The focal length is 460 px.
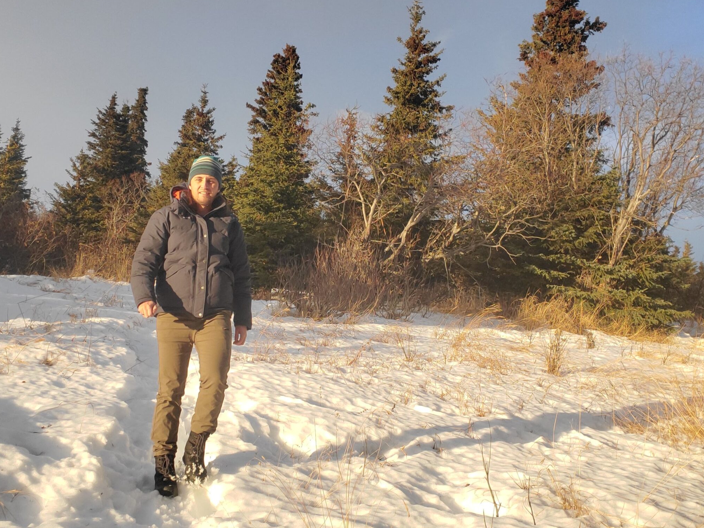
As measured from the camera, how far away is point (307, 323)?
8899 mm

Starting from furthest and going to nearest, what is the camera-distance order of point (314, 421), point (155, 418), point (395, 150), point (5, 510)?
point (395, 150), point (314, 421), point (155, 418), point (5, 510)

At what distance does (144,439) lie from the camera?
3.24m

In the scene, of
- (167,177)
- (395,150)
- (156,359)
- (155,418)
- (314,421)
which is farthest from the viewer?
(167,177)

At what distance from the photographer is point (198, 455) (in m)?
2.70

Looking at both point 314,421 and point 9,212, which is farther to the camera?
point 9,212

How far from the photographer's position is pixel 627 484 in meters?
2.90

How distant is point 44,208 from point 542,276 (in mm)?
17066

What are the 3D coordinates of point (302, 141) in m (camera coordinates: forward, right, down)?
(16.27, -1.77, -4.36)

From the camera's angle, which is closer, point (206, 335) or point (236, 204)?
point (206, 335)

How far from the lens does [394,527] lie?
2389 mm

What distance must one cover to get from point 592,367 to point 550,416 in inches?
111

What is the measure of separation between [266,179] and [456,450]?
13710mm

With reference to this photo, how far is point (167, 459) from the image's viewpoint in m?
2.65

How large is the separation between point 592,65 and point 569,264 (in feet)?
23.5

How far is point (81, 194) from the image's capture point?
1023 inches

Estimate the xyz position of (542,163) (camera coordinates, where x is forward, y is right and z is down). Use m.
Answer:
(16.23, 6.68, -3.55)

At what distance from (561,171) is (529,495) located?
600 inches

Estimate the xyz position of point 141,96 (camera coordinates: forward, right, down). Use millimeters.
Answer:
(31951, -14815, -11816)

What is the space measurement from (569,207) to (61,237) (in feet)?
53.7

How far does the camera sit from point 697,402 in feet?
14.8

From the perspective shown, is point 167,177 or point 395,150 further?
point 167,177

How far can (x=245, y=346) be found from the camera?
629 cm
